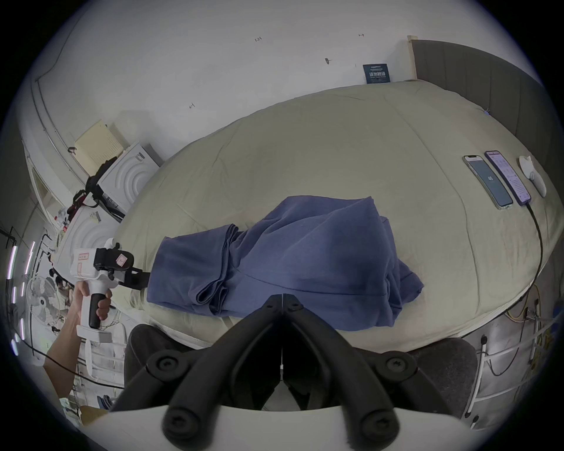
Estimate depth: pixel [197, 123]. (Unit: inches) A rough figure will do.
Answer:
Somewhere near 41in.
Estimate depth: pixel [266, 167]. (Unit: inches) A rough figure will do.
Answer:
Somewhere near 15in.
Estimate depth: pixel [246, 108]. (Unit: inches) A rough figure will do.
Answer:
Somewhere near 38in.
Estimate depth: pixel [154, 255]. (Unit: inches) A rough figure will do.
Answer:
Somewhere near 14in.
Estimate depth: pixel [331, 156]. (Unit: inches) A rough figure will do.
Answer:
Somewhere near 13in.
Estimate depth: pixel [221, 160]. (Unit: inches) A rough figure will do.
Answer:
Somewhere near 21in.
